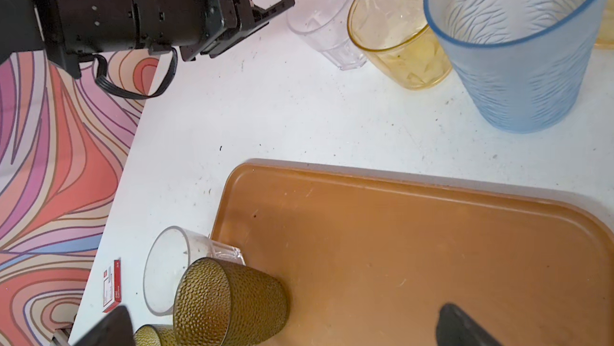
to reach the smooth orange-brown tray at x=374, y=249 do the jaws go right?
Yes.

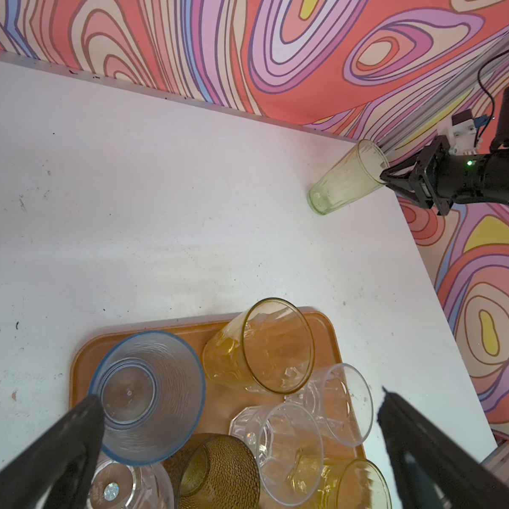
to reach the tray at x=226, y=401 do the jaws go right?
No.

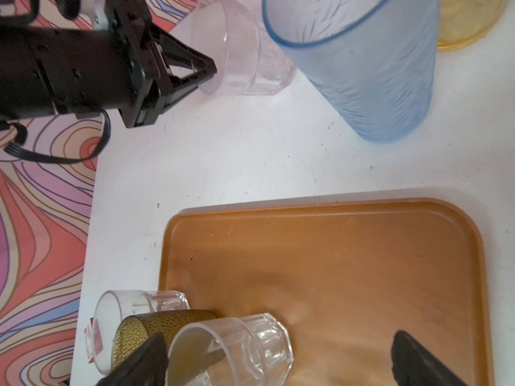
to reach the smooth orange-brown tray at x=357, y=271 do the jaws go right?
Yes.

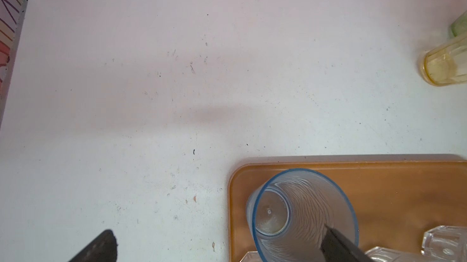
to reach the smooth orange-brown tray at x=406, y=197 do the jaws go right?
Yes.

